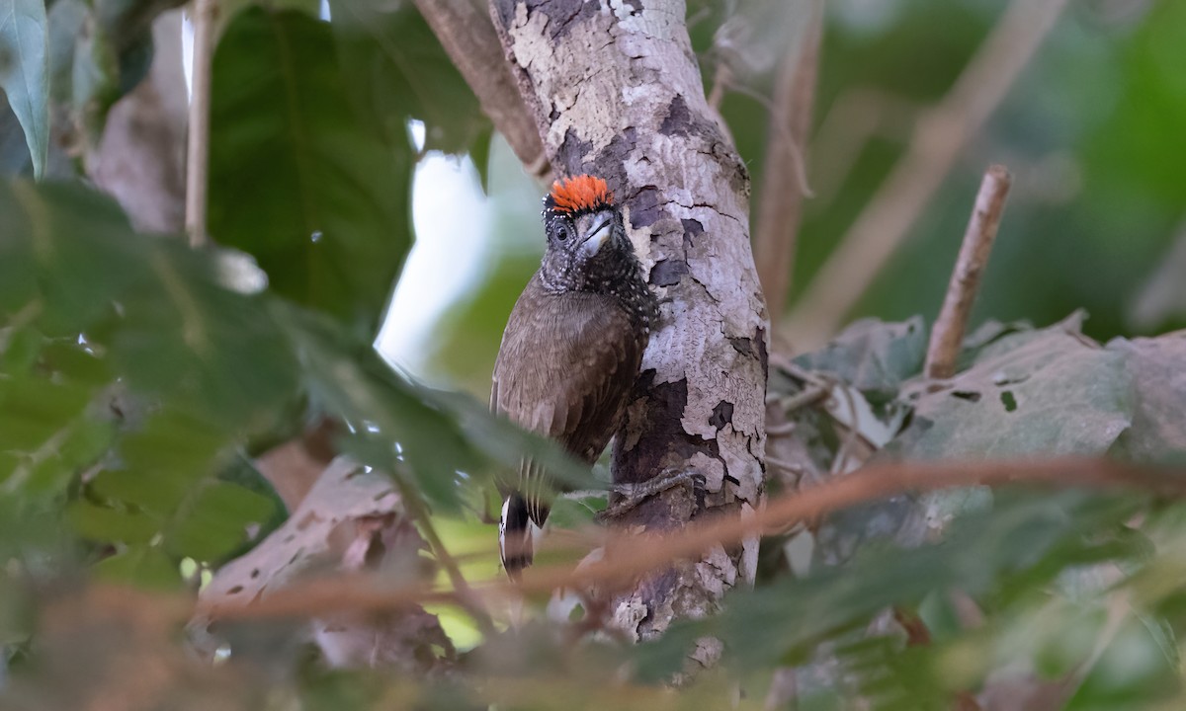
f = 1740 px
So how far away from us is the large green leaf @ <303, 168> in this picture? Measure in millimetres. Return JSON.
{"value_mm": 461}

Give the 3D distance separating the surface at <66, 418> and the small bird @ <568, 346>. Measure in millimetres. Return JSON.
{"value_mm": 148}

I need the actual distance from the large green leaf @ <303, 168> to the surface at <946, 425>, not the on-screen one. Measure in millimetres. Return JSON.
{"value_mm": 188}

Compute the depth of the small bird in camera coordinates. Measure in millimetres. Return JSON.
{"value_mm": 377}

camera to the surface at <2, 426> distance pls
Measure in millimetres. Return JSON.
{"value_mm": 246}

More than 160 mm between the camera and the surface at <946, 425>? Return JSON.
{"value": true}

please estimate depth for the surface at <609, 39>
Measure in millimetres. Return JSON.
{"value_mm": 341}

